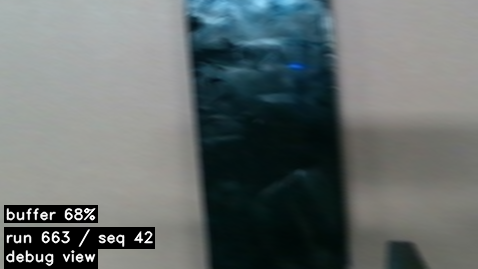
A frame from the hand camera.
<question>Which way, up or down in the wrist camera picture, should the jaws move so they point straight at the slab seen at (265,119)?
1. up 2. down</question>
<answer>1. up</answer>
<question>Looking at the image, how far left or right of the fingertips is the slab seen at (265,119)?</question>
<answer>Right by 0.007 m.</answer>
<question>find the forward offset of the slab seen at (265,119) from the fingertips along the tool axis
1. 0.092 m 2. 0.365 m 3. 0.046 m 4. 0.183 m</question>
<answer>1. 0.092 m</answer>
